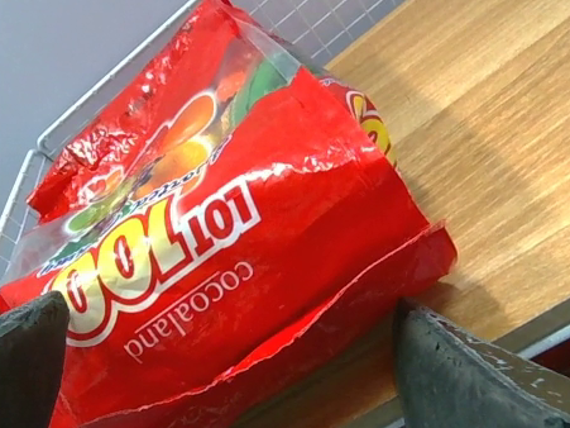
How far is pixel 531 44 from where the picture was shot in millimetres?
199

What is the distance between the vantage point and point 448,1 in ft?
0.830

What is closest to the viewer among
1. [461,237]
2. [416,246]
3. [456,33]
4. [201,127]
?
[416,246]

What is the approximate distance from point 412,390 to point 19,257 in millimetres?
159

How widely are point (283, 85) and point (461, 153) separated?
66mm

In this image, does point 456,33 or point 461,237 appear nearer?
point 461,237

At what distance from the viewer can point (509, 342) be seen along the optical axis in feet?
0.456

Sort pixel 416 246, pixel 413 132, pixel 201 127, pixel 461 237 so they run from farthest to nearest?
1. pixel 413 132
2. pixel 201 127
3. pixel 461 237
4. pixel 416 246

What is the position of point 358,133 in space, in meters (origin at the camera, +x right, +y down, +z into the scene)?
(0.018, -0.020, 0.139)

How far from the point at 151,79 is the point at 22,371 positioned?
6.15 inches

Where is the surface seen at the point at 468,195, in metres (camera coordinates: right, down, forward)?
(0.057, -0.005, 0.173)

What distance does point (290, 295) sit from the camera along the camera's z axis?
138mm

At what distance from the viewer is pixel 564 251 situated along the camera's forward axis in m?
0.142

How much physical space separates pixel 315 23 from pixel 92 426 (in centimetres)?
21.9

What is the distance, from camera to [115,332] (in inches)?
5.69

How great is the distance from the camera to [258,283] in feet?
0.452

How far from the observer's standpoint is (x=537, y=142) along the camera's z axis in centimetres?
16.9

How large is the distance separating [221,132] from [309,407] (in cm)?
8.7

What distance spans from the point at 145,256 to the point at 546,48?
0.151m

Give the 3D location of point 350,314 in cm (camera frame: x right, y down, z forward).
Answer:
(1.6, 2.5, 13.7)

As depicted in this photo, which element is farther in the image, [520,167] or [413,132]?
[413,132]

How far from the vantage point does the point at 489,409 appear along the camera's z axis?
0.285 ft

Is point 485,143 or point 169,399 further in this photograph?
point 485,143
